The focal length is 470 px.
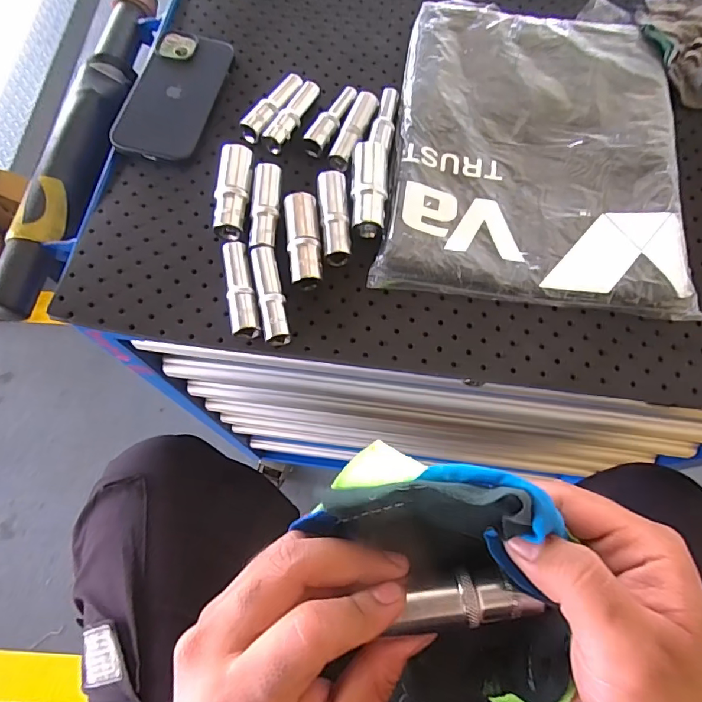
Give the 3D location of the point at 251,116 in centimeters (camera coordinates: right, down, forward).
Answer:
(-8.8, -20.8, 41.7)

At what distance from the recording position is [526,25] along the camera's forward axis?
458mm

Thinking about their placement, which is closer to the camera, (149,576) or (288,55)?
(149,576)

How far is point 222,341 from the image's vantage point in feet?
1.19

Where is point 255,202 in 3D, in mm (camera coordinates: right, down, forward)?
(-78, -122, 386)

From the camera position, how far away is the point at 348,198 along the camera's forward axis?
388 mm

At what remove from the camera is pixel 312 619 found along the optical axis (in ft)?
0.54

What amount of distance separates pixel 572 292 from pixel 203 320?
0.29 meters

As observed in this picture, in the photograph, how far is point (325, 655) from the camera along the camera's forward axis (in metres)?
0.16

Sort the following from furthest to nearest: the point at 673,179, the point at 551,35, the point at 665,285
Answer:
the point at 551,35
the point at 673,179
the point at 665,285

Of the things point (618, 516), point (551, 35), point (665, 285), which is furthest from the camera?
point (551, 35)

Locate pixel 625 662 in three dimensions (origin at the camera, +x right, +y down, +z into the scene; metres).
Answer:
(0.092, 0.104, 0.157)

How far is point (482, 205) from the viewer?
39.6cm

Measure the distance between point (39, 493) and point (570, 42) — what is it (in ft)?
4.80

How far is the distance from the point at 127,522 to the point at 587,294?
0.41 m

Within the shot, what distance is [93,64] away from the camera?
0.49 meters

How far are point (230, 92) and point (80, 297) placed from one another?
24.6 centimetres

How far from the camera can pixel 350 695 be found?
19.0 cm

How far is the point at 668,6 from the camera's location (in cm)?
49.0

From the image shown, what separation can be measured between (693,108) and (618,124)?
0.337 feet

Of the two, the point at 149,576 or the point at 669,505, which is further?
the point at 669,505

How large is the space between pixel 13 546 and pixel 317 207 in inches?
52.39

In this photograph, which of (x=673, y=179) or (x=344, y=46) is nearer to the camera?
(x=673, y=179)
